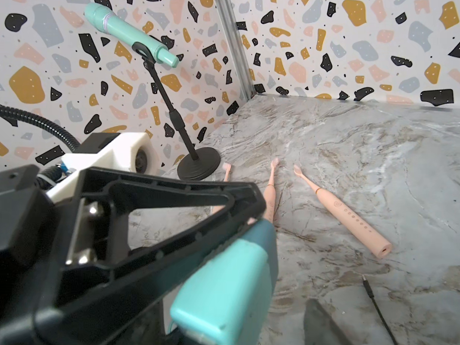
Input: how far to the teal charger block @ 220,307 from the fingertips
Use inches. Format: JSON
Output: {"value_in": 0.7}
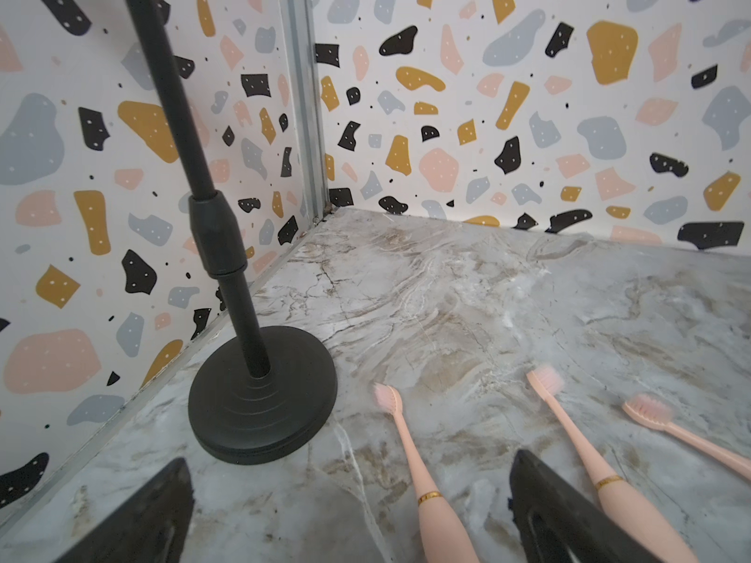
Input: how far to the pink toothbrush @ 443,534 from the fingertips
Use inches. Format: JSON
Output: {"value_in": 3.9}
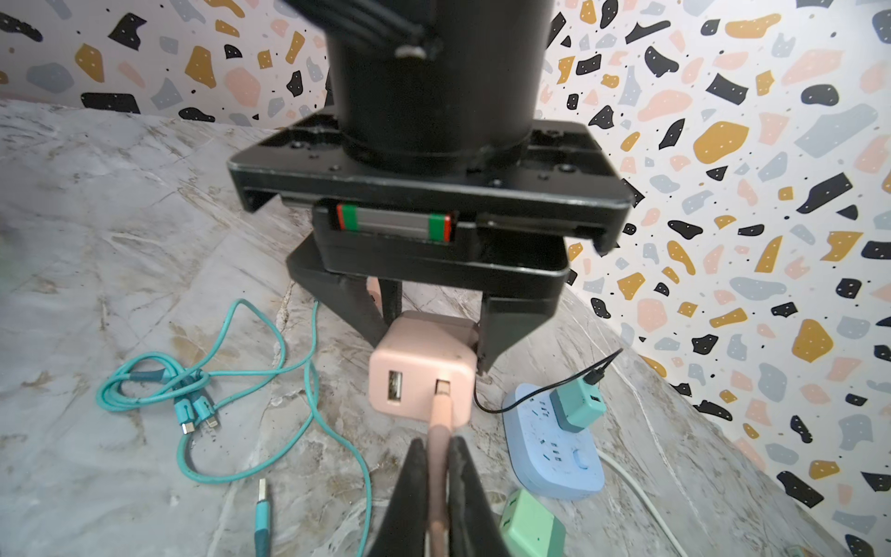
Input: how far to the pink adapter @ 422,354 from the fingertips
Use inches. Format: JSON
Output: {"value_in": 1.3}
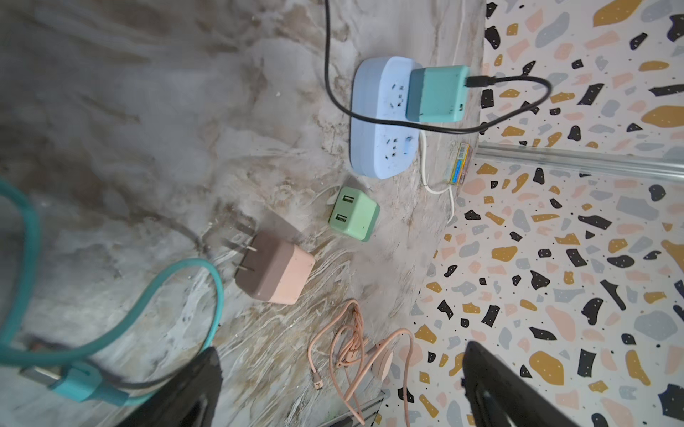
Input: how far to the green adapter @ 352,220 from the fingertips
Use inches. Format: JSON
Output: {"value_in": 5.3}
